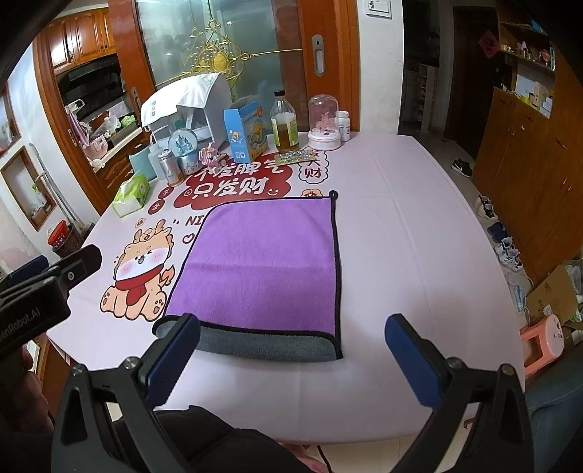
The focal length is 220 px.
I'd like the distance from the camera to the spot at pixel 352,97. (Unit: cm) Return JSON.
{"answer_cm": 63.6}

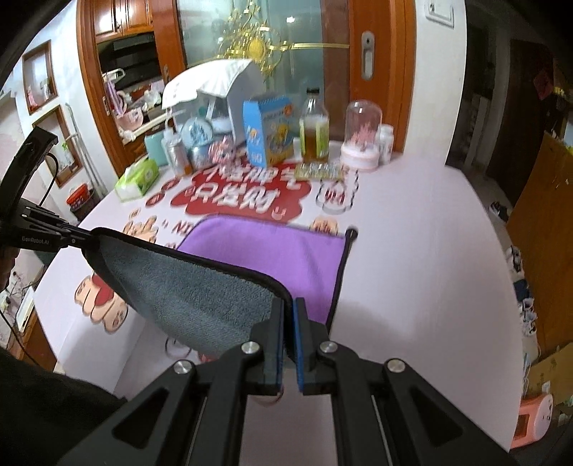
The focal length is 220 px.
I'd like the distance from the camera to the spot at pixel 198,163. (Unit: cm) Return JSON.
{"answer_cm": 54.8}

